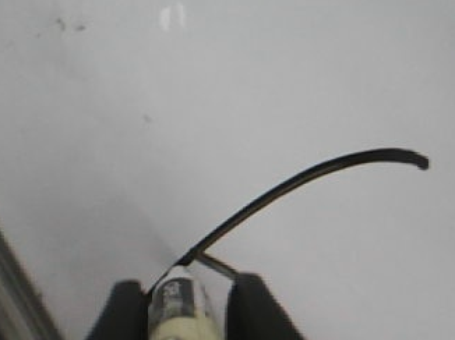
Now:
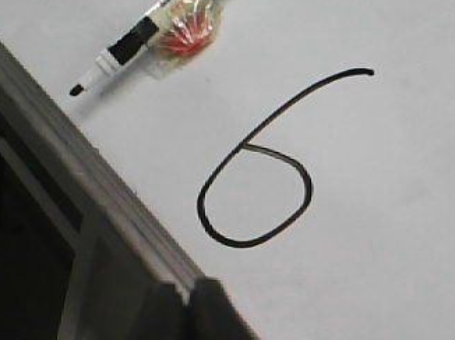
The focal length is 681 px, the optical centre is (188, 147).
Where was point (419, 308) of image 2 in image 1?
out of view
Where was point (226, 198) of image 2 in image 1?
hidden
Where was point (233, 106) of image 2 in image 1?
[200, 164]
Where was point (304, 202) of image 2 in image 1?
out of view
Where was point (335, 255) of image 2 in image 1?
out of view
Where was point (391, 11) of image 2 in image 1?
out of view
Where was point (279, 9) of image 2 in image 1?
out of view
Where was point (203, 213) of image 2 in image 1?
out of view
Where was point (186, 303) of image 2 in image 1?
on the gripper
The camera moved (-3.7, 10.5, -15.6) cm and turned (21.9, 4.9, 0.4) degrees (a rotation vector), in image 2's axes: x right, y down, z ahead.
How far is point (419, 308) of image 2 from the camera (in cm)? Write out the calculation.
Same point in image 1: out of view, so can't triangulate
Estimated depth ≈ 27.8 cm
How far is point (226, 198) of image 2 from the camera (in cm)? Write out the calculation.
Same point in image 1: hidden, so can't triangulate
Estimated depth ≈ 33.1 cm
